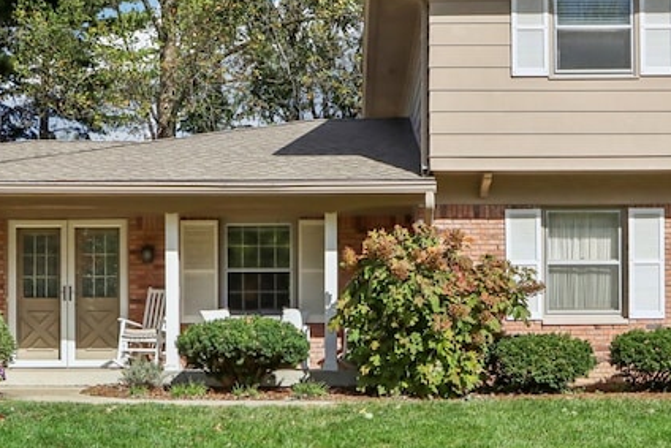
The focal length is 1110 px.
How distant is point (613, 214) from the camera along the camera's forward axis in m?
13.7

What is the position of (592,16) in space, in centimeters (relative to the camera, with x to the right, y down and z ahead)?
(309, -249, 1321)

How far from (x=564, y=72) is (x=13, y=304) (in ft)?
26.4

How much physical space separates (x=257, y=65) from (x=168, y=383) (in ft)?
44.5

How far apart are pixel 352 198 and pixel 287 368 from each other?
2.43 metres

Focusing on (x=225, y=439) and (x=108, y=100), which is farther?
(x=108, y=100)

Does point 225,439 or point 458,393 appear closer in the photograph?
point 225,439

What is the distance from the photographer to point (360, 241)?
50.1 ft

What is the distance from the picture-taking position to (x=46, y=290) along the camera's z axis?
50.9 feet

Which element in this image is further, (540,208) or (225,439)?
(540,208)

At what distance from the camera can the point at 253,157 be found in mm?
14896

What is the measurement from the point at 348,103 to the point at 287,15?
9.67 feet

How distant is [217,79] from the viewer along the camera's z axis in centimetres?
2515

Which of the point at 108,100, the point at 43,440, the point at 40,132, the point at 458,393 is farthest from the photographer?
the point at 40,132

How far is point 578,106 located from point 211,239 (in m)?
5.39

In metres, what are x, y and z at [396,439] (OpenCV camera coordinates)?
(0.48, 1.68, 8.68)

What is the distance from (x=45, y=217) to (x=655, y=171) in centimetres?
812

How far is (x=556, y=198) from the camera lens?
13624 mm

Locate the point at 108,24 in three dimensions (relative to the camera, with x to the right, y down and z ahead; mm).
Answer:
(-5182, -4560, 25338)

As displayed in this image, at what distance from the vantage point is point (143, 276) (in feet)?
50.5

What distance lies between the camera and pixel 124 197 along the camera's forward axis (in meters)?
13.7

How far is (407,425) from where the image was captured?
9.41 meters

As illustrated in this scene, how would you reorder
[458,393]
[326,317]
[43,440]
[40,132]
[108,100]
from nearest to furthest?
1. [43,440]
2. [458,393]
3. [326,317]
4. [108,100]
5. [40,132]
